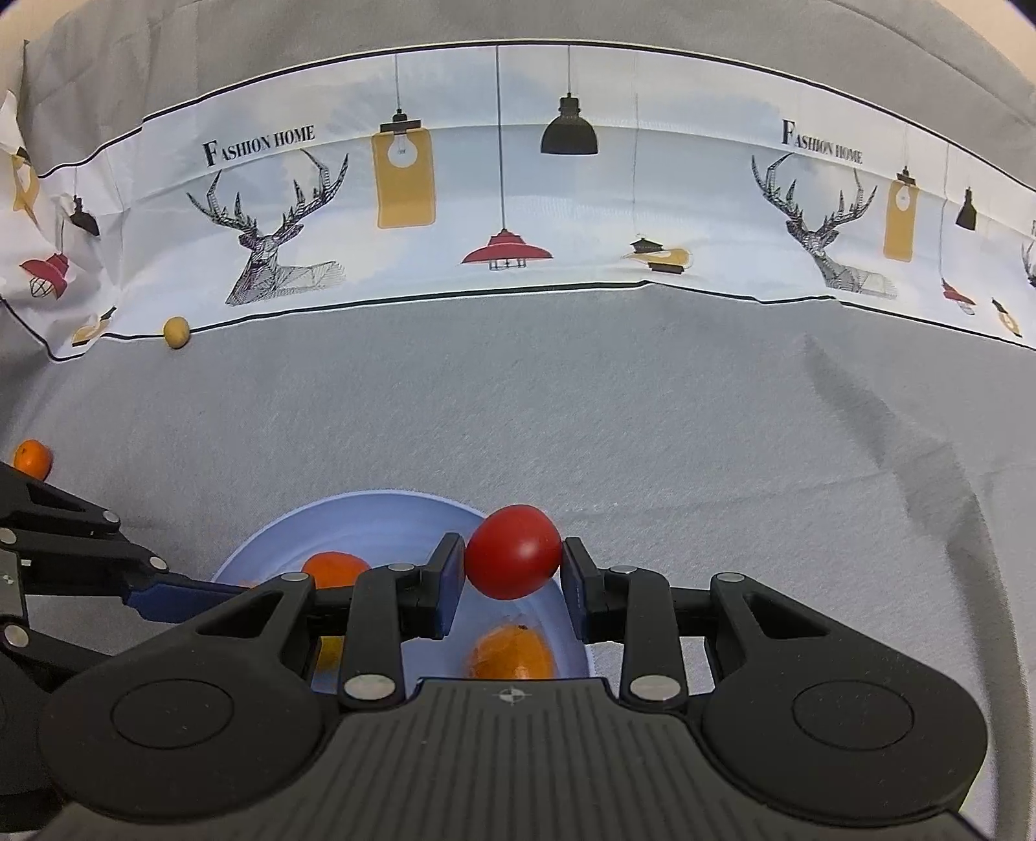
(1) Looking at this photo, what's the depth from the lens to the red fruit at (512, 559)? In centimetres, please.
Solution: 13.0 cm.
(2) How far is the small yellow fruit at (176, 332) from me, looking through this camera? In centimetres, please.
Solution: 34.6 cm.
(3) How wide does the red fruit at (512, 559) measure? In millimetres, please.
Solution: 29 mm.
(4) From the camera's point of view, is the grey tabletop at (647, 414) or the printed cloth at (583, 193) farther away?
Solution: The printed cloth.
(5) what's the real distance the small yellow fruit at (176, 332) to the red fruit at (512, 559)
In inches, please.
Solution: 15.3 in.
